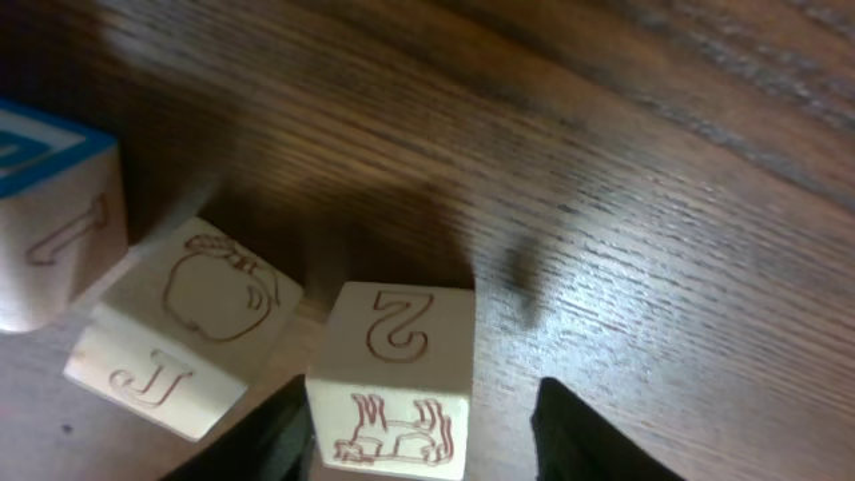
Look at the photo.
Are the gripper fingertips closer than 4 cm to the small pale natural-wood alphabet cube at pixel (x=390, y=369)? yes
